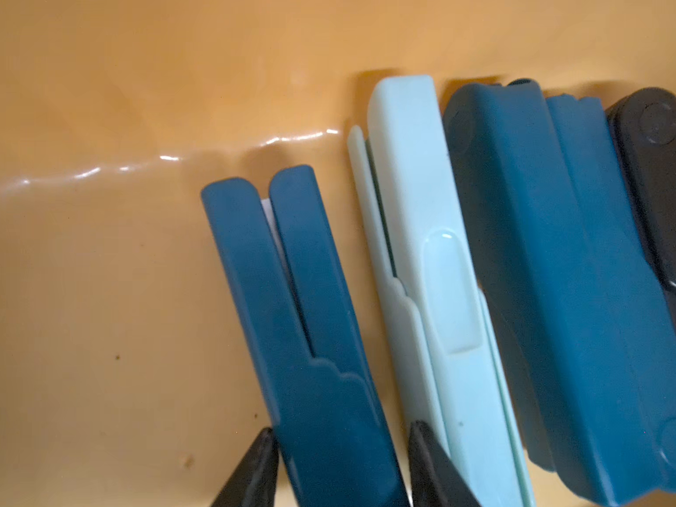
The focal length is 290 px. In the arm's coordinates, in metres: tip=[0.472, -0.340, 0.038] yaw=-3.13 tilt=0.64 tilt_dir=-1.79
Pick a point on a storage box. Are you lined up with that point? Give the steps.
Storage box: at (58, 319)
Going straight down, the gripper lands at: (338, 441)
Gap right in the image ≈ -0.090 m
Gap up in the image ≈ 0.037 m
Image right, in the arm's axes = (cos(yaw), sin(yaw)) = (cos(-3.13), sin(-3.13)) = (-1.000, -0.012)
Image up, in the arm's axes = (-sin(yaw), cos(yaw)) = (0.012, -1.000)
Move = gap right · image right + gap up · image up = -0.090 · (-1.000, -0.012) + 0.037 · (0.012, -1.000) = (0.090, -0.036) m
Goal = tip + move = (0.472, -0.340) + (0.090, -0.036) = (0.562, -0.376) m
Length of the move = √(0.090² + (-0.036)²) = 0.097 m
Lined up (within 0.02 m)? 0.097 ≥ 0.02, so no
